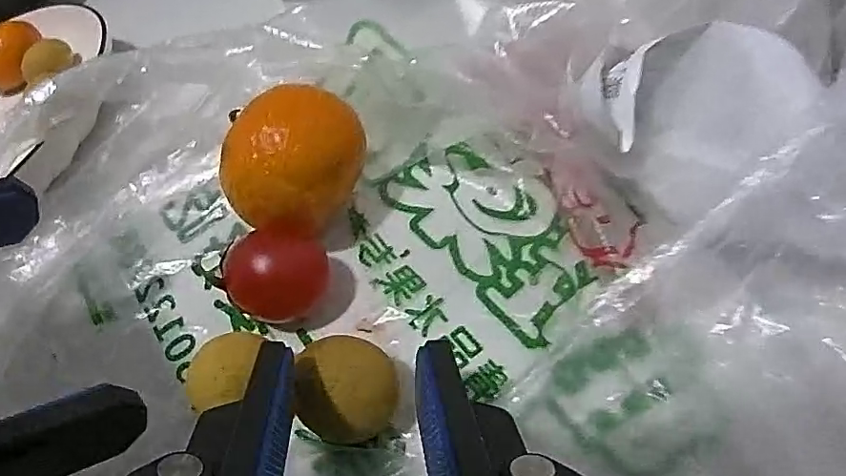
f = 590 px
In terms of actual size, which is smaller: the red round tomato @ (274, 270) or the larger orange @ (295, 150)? the red round tomato
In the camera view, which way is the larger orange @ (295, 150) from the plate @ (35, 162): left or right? right
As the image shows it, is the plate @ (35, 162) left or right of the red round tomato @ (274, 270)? left
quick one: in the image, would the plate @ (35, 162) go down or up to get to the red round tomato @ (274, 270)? down
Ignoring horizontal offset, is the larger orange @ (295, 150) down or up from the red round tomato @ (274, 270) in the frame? up
